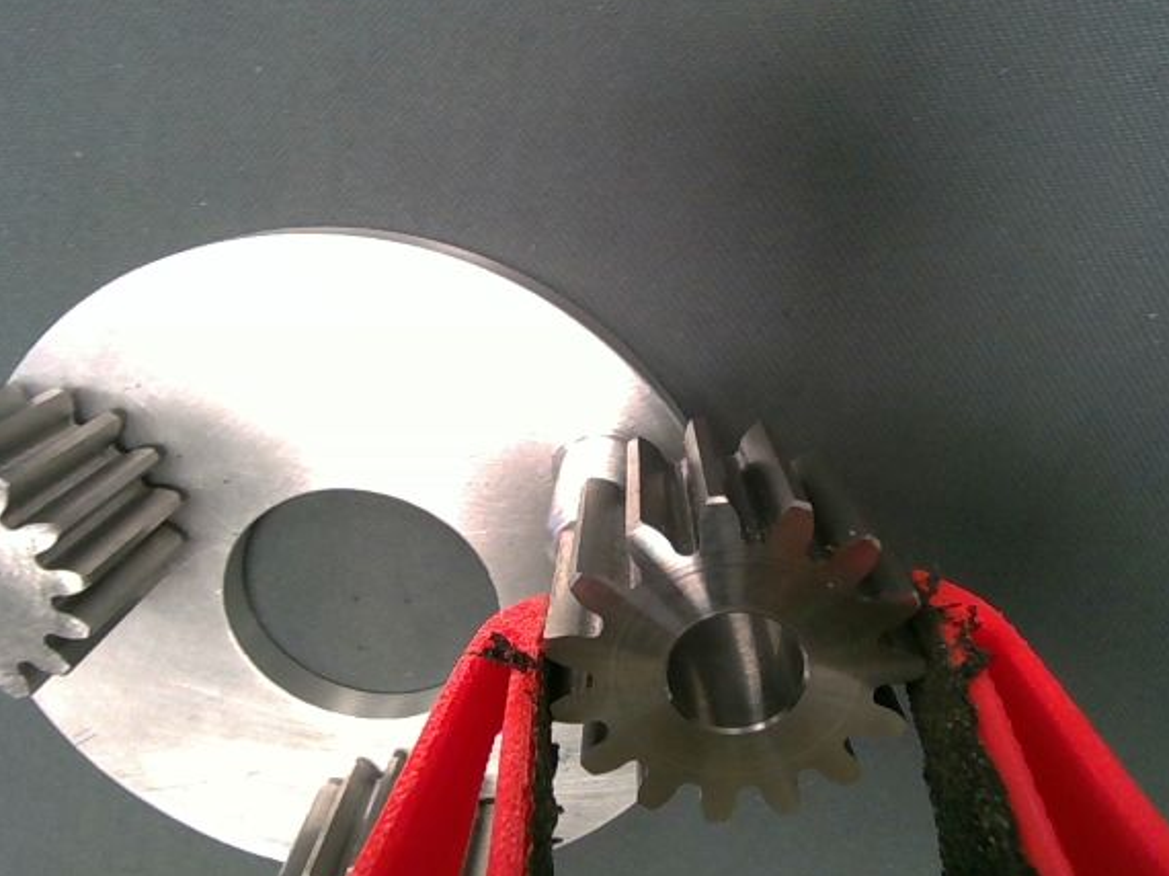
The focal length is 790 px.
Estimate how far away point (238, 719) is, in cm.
15.1
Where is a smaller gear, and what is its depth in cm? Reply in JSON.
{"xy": [735, 655], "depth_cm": 8.9}
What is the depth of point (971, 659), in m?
0.076
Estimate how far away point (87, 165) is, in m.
0.119
